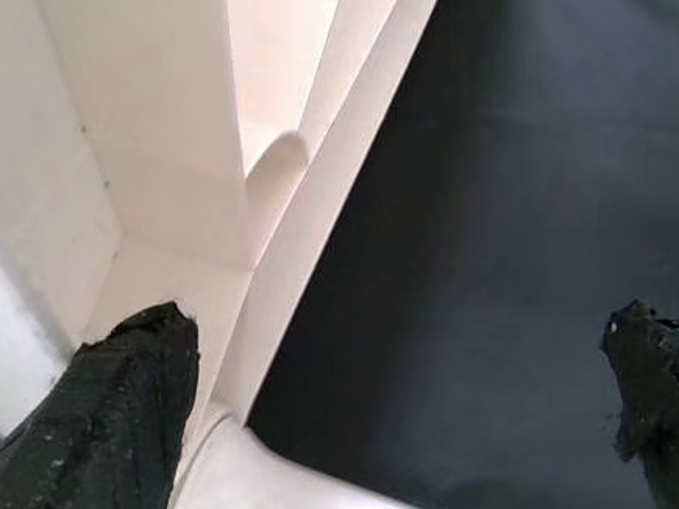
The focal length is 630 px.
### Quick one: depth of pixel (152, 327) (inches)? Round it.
3

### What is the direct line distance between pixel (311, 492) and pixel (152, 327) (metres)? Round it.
0.08

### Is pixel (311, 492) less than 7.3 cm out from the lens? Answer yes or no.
no

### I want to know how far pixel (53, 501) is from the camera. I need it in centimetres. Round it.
6

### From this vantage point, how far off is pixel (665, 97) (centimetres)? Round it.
27

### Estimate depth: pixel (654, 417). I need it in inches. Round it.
3

